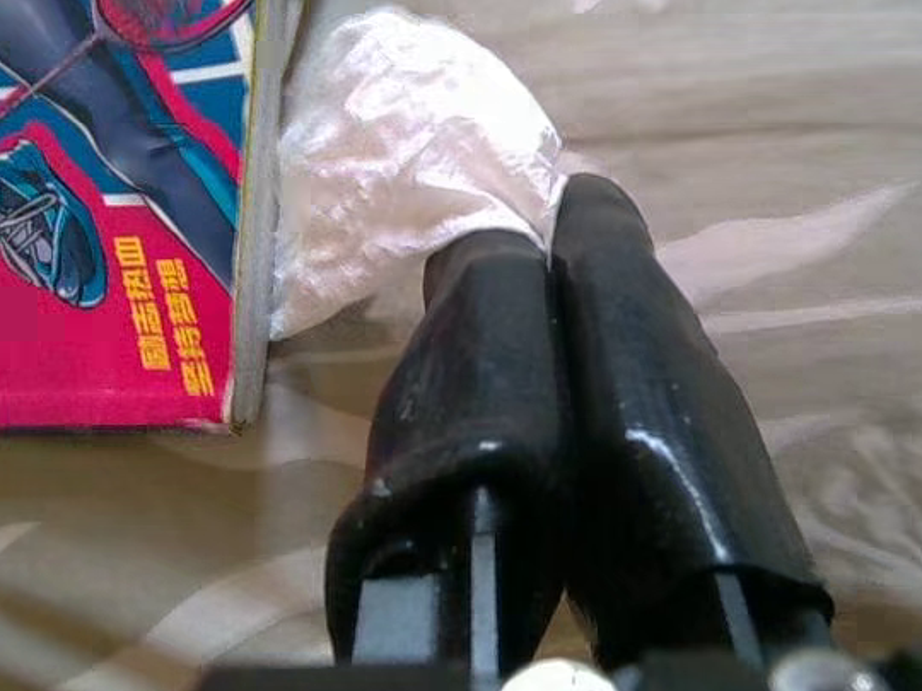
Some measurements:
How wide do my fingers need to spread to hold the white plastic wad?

approx. 44 millimetres

